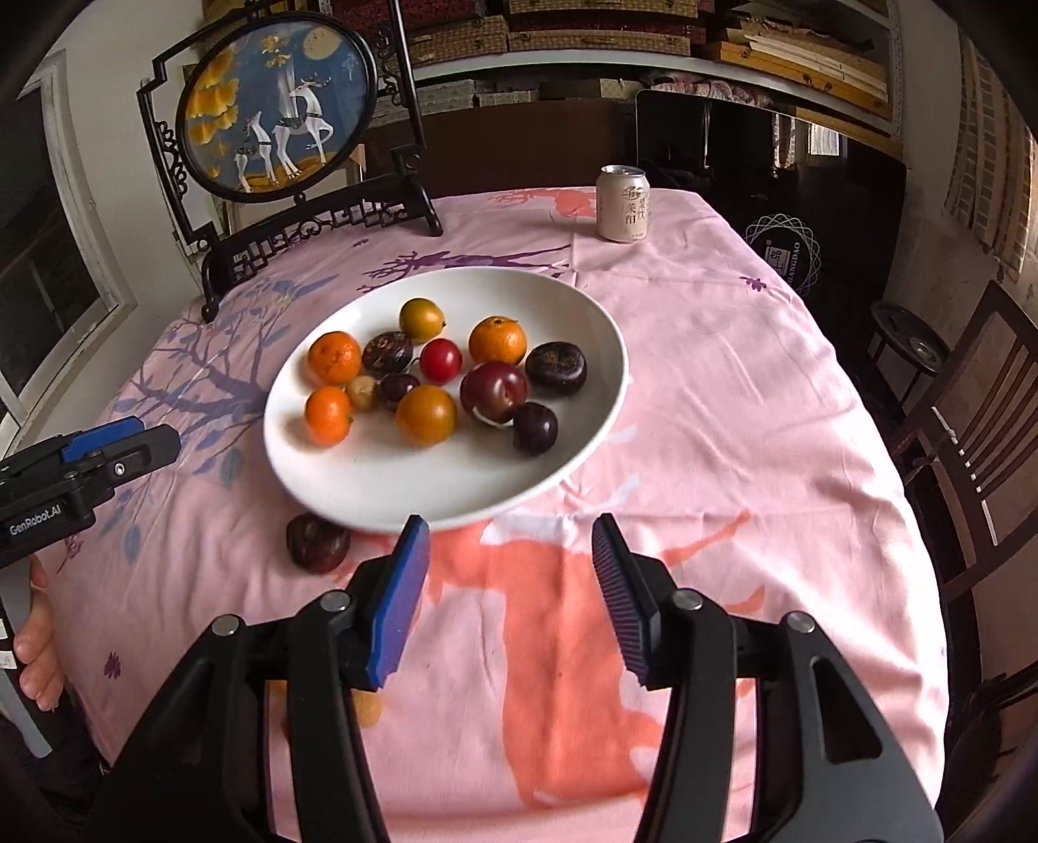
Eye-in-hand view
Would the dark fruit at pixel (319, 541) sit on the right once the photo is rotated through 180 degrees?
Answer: Yes
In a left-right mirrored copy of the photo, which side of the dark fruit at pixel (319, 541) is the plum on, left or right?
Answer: Left
